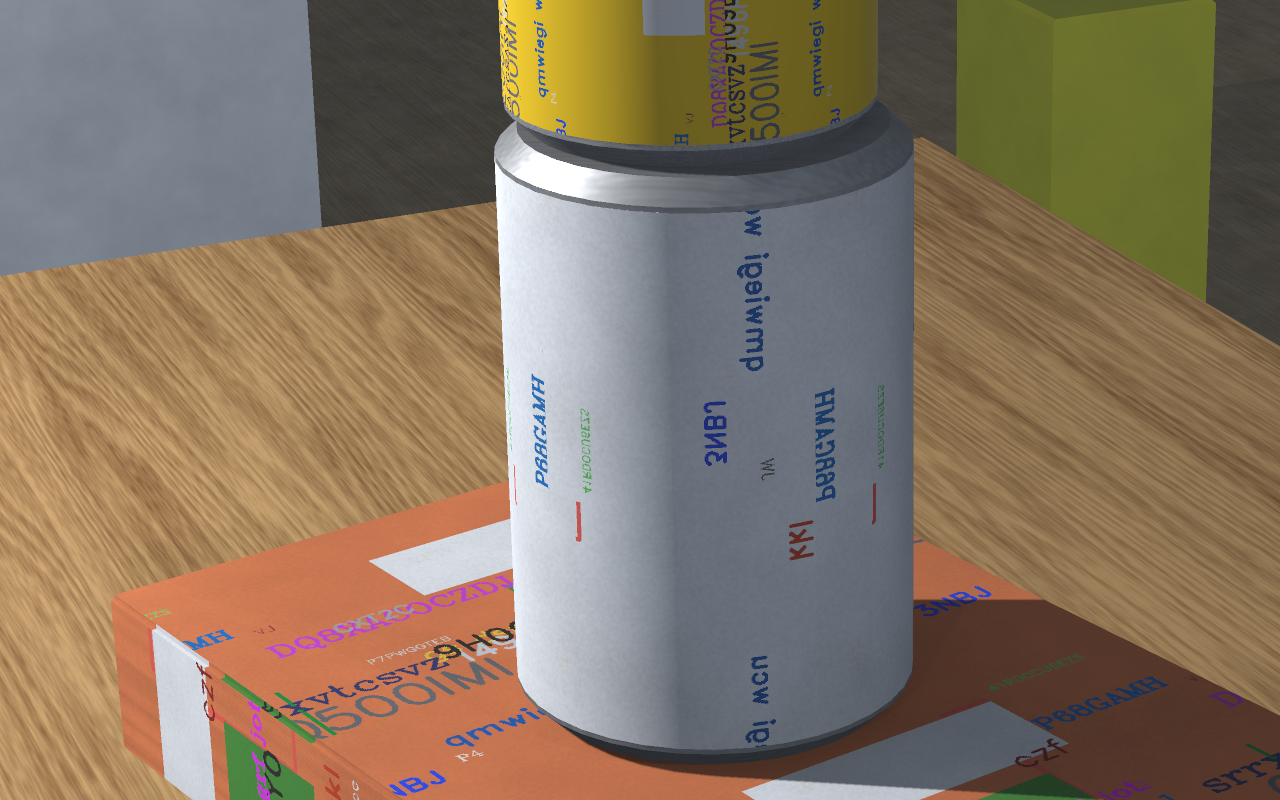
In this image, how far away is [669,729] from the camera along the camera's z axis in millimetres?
612

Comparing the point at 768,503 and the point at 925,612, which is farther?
the point at 925,612

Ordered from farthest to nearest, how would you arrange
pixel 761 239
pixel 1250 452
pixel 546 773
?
pixel 1250 452 → pixel 546 773 → pixel 761 239

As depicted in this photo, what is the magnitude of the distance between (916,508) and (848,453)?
21.0cm

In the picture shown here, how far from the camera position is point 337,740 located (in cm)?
63.1

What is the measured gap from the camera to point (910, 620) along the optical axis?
2.081 feet

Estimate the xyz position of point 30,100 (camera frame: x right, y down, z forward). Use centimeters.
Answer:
(-38.1, -18.7, 215.7)

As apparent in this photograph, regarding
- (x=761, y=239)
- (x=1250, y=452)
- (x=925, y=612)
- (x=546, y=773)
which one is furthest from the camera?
(x=1250, y=452)

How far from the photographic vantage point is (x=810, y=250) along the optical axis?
583 millimetres

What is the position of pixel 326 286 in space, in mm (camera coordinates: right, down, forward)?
(-88, -32, 966)

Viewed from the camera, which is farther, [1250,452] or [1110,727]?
[1250,452]

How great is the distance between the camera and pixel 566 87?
58.2cm

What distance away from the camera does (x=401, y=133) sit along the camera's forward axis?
3789 mm

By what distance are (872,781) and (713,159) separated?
0.115 meters

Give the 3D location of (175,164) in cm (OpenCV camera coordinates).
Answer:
(-29.7, -15.1, 220.7)

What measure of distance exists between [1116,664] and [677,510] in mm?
105

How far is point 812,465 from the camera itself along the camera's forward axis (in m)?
0.597

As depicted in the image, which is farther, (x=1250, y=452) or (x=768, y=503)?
(x=1250, y=452)

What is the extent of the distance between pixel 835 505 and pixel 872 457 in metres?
0.011

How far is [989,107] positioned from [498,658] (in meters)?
2.209

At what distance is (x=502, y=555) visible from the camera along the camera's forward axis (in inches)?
27.80

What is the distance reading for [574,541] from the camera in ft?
1.993

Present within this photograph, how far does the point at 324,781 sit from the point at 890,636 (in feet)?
0.350
